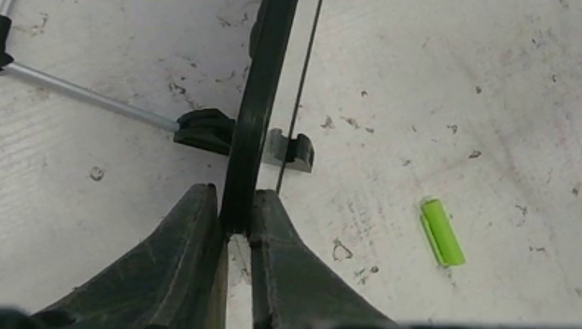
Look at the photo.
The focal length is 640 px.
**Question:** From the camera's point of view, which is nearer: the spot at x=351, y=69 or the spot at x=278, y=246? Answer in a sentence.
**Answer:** From the camera's viewpoint, the closer of the spot at x=351, y=69 and the spot at x=278, y=246 is the spot at x=278, y=246.

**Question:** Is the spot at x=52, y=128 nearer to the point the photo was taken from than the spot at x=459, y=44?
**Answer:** Yes.

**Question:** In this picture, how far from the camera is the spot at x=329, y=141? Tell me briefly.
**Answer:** The spot at x=329, y=141 sits 36.8 cm from the camera.

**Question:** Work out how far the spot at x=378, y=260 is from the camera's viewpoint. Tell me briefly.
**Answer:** The spot at x=378, y=260 is at a depth of 37.4 cm.

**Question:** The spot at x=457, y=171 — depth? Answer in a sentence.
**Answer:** The image puts the spot at x=457, y=171 at a depth of 41.2 cm.

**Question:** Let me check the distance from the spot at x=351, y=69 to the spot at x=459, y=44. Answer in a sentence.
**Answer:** The distance separating the spot at x=351, y=69 and the spot at x=459, y=44 is roughly 9.2 cm.

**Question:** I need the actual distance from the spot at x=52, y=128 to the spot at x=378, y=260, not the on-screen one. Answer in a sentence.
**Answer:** The distance of the spot at x=52, y=128 from the spot at x=378, y=260 is about 19.6 cm.

